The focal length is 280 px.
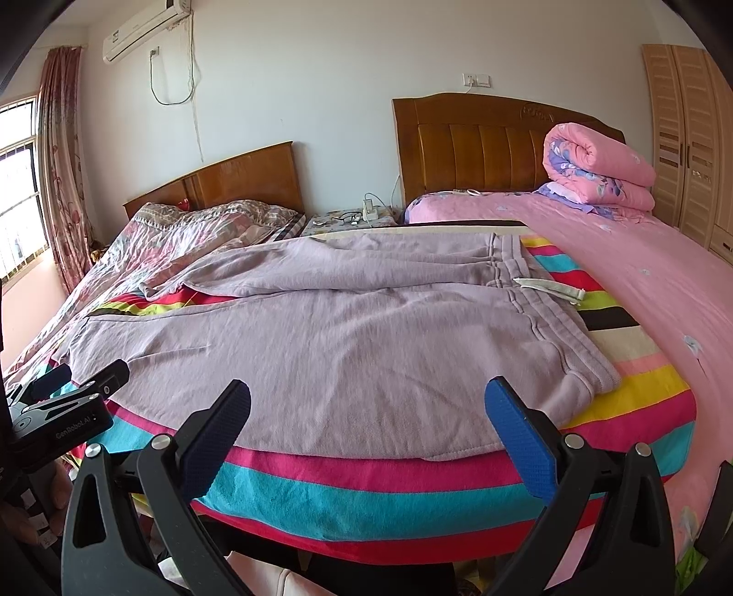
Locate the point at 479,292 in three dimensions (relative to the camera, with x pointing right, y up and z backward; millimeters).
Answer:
(135, 12, -330)

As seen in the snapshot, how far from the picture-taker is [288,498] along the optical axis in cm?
16.6

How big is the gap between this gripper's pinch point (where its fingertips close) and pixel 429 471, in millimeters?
106

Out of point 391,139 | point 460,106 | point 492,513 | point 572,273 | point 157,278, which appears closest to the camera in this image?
point 492,513

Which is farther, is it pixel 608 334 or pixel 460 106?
pixel 460 106

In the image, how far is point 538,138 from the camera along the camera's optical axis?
50.83 inches

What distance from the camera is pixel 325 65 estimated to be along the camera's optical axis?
122.4cm

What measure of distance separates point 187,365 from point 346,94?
5.499 ft

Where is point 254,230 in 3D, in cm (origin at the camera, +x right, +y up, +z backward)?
(-60.9, 38.4, -137.7)

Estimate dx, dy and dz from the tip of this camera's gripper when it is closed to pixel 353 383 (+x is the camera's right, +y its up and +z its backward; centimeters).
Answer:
(-1.6, -3.7, -11.9)

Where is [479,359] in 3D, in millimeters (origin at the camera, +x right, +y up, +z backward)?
(103, -53, -249)

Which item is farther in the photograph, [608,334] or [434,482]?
[608,334]

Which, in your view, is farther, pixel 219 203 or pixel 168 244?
pixel 219 203

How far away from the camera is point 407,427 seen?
203mm

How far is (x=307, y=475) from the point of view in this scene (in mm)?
182

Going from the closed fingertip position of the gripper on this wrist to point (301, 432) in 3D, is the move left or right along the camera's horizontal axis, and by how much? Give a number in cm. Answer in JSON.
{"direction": "left", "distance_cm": 5.7}

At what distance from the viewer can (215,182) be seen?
1.557m

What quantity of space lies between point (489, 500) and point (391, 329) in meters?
0.199

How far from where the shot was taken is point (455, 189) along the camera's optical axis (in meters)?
1.469

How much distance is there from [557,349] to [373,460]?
203 millimetres

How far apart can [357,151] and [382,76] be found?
52.0cm

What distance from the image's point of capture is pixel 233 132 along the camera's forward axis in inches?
56.21

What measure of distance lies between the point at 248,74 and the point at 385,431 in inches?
78.54

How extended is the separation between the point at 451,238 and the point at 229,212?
54.99 inches

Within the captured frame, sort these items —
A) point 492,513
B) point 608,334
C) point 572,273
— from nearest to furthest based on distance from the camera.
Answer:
point 492,513 → point 608,334 → point 572,273

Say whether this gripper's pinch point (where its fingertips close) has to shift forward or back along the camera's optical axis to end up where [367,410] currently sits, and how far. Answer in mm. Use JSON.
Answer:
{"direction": "forward", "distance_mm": 93}

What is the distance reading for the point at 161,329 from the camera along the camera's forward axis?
36.4 centimetres
